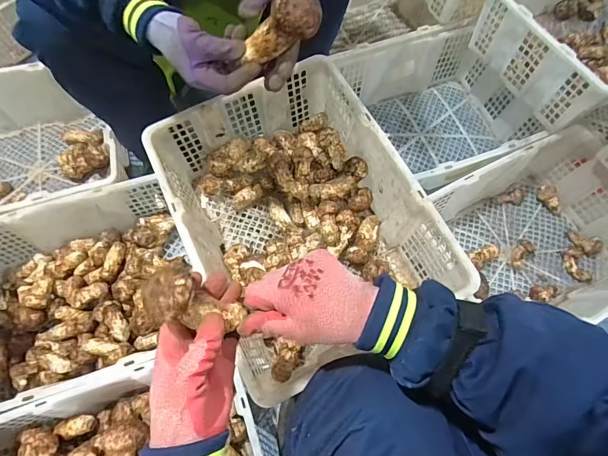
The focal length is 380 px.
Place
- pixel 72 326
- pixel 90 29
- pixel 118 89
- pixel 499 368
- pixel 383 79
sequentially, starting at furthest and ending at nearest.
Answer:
pixel 383 79
pixel 72 326
pixel 118 89
pixel 90 29
pixel 499 368

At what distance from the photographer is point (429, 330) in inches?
11.43

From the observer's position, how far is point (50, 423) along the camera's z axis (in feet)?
2.190

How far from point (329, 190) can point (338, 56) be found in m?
0.380

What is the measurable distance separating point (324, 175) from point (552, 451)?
506 mm

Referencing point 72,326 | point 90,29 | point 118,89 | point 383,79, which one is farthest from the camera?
point 383,79

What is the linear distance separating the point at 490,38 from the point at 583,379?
2.525ft

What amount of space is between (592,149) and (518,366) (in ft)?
2.482

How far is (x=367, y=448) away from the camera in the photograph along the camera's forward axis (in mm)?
329

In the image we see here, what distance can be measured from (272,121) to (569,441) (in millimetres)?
619

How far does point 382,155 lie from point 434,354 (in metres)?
0.382

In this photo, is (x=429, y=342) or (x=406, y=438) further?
(x=406, y=438)

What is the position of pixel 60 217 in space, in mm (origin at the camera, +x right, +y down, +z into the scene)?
(-485, -21, 746)

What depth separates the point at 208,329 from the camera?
1.045 feet

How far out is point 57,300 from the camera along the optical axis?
2.521 feet

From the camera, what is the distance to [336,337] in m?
0.322

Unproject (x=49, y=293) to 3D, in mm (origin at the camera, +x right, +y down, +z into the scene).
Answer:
(-524, 135, 772)

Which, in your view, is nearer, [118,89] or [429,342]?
[429,342]

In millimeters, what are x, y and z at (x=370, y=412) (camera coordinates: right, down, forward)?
(61, 169, 343)

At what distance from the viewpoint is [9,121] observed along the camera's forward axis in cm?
93.9

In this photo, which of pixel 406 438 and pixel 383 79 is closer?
pixel 406 438

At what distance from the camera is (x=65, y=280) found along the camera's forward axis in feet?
2.592

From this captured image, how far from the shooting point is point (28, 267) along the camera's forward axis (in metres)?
0.802
